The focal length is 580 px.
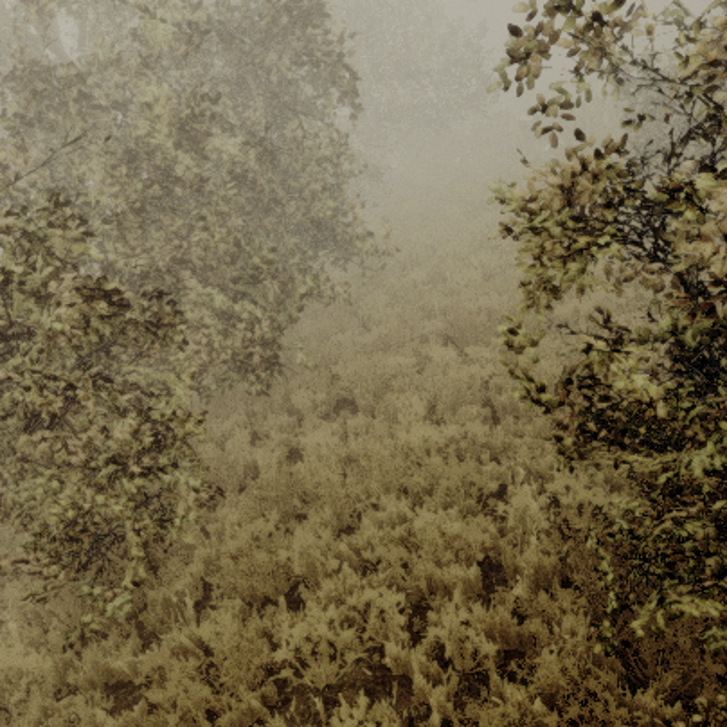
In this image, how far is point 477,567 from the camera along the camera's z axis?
476 centimetres

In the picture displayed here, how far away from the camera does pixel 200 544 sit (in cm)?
608

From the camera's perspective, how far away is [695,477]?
256 cm

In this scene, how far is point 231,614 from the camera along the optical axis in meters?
4.91

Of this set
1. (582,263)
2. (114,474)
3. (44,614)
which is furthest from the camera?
(44,614)

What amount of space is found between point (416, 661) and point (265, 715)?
1.20 meters

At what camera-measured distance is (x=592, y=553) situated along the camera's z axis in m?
4.73

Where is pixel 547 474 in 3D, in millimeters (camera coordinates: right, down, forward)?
(1774, 1094, 5843)

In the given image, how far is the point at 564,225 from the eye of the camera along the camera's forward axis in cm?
248

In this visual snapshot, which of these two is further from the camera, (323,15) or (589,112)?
(589,112)

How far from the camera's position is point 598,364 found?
242cm

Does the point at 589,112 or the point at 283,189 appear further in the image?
the point at 589,112

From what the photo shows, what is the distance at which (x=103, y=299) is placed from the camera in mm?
3619

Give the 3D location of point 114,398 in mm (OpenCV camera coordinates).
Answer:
(-1872, 264, 4121)

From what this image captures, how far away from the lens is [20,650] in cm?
461

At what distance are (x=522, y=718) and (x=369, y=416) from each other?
4127 millimetres

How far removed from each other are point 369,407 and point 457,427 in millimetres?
1732

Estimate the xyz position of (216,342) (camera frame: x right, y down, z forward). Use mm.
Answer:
(-1825, -250, 6952)

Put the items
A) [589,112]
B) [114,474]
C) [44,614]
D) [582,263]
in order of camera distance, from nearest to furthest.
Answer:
[582,263] < [114,474] < [44,614] < [589,112]

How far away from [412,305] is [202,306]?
388 cm

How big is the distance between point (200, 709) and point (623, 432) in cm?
339

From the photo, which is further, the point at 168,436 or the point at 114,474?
the point at 168,436

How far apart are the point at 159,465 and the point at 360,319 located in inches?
274
